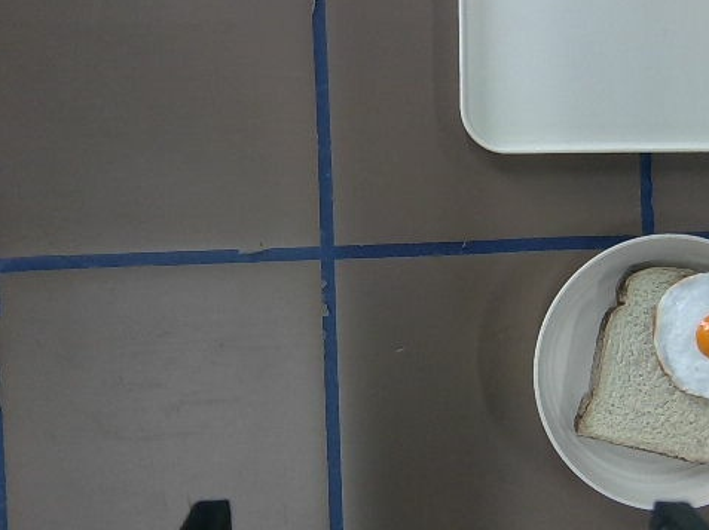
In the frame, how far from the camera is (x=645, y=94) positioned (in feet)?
1.648

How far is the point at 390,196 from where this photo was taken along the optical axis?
0.502 m

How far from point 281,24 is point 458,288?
0.230 meters

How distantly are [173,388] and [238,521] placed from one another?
10.8cm

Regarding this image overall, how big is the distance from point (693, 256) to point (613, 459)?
159mm

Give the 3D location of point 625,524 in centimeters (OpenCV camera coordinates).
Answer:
(20.2, 19.4, 50.4)

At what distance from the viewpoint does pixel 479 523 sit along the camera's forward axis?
503mm

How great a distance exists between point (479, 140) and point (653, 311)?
174mm

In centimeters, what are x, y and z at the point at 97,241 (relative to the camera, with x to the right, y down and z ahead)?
(-18.3, -1.7, 50.0)

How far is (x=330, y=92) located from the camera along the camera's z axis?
50.2cm

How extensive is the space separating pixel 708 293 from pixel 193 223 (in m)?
0.370

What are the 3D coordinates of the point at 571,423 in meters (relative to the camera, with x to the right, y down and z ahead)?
(0.157, 0.115, 0.492)

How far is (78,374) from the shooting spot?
499mm

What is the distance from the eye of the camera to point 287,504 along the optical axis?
50.1 cm

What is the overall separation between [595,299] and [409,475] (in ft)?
0.617

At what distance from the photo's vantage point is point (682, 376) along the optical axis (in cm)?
47.9

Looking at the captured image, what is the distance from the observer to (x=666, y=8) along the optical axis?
0.503 meters

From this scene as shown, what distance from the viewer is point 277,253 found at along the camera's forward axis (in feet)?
1.645
